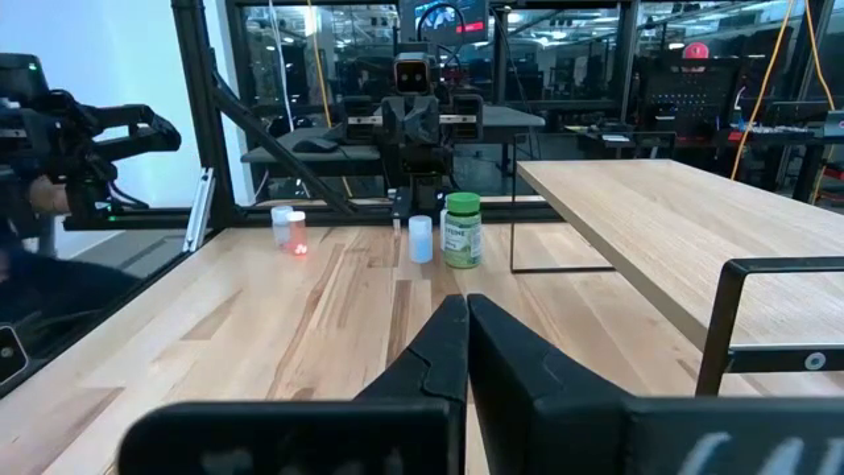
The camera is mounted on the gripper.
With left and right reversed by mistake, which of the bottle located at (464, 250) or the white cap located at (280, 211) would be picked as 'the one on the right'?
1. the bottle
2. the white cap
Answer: 2
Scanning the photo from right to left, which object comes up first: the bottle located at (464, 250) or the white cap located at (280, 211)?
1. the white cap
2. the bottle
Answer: 2
